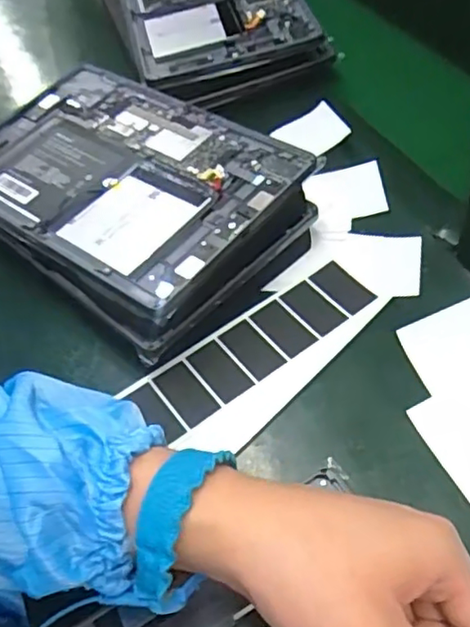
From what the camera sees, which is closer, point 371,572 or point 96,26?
point 371,572

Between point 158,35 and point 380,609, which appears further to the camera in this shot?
point 158,35

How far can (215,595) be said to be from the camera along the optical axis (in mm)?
290

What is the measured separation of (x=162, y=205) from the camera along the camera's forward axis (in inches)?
17.48

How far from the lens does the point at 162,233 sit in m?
0.426

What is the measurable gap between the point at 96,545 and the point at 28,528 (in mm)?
27

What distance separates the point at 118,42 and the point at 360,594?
87.2cm

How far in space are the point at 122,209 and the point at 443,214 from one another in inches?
9.15

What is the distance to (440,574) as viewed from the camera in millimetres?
219

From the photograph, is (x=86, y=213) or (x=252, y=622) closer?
(x=252, y=622)

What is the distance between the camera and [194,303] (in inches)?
15.92

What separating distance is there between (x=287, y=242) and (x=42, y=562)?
28.2 cm

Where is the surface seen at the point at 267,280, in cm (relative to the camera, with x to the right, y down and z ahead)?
(2.4, -2.3, 44.4)

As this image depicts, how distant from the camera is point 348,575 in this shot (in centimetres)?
21.0

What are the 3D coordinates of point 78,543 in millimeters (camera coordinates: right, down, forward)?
(-61, 90, 235)

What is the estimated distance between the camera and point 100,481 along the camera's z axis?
9.21 inches

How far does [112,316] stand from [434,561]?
268 millimetres

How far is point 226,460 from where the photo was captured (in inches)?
9.66

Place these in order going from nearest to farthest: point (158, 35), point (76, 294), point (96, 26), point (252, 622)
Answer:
point (252, 622), point (76, 294), point (158, 35), point (96, 26)

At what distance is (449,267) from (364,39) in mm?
398

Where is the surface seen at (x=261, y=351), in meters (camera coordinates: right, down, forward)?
(0.019, 0.026, 0.413)

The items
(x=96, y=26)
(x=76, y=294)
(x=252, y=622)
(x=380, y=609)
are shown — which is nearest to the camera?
(x=380, y=609)

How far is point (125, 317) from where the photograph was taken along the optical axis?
15.98 inches
